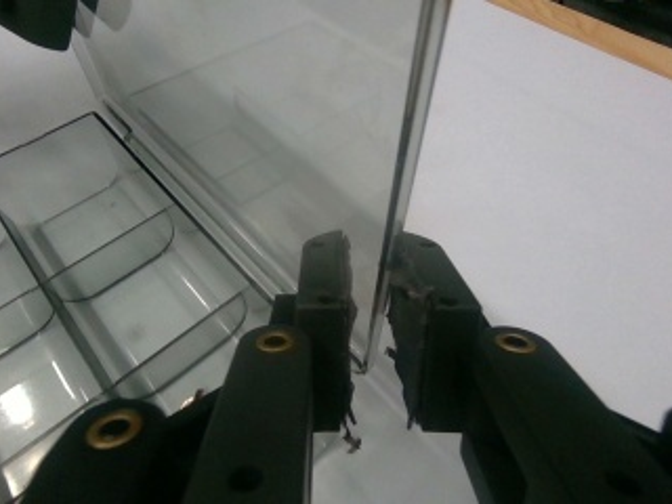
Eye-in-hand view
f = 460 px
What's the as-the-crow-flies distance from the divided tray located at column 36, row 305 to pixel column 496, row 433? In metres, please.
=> Roughly 0.201 m.
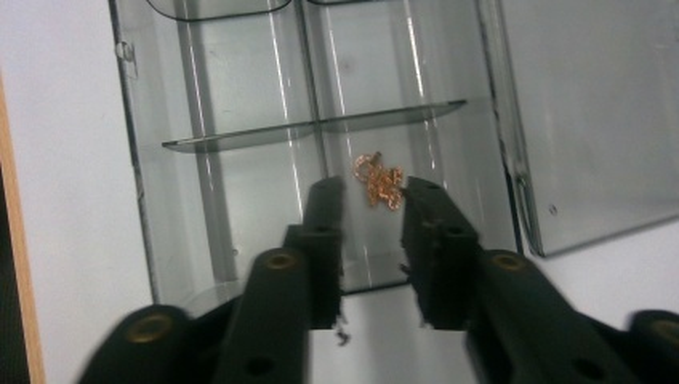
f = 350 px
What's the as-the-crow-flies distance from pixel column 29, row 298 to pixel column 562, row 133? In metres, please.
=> Roughly 0.253 m.
